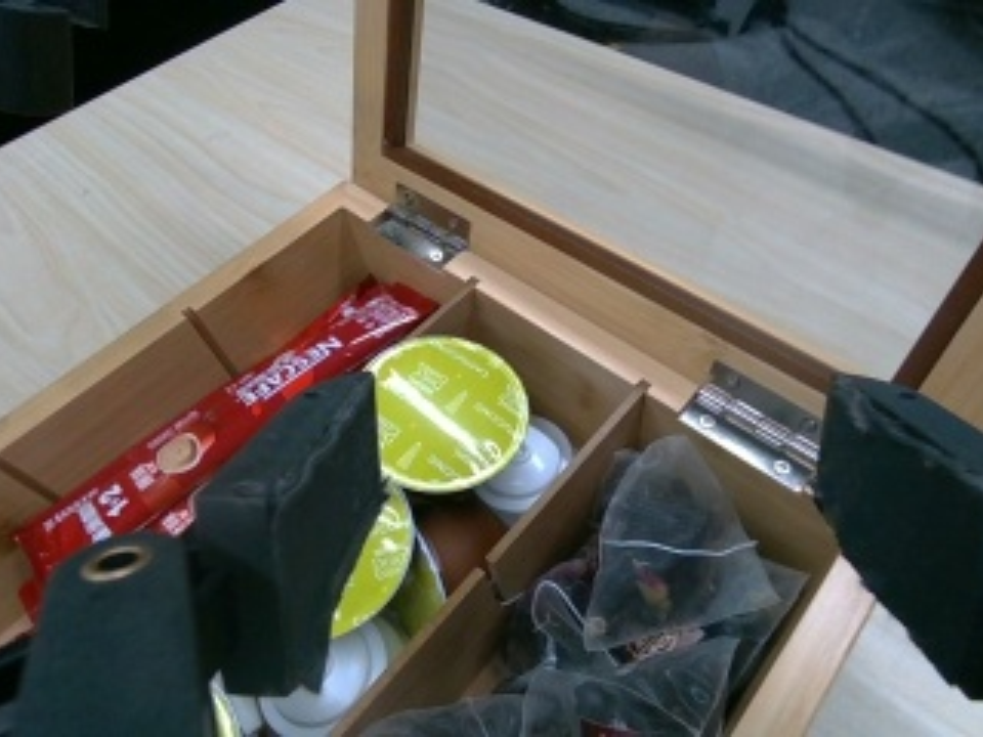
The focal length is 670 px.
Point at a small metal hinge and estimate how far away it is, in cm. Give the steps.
Pixel: (754, 422)
Opposite edges: (743, 455), (779, 398)
Apparent span = √((779 − 743)² + (455 − 398)²) = 67 px
Real span ≈ 1.9 cm
Depth = focal length × real span ÷ apparent span = 670 × 1.9 ÷ 67 = 19.0 cm
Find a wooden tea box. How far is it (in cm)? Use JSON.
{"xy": [778, 296], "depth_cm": 18.5}
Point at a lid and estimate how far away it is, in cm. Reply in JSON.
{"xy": [840, 262], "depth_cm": 17.5}
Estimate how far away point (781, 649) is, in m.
0.154
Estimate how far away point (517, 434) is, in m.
0.199
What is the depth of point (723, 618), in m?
0.178
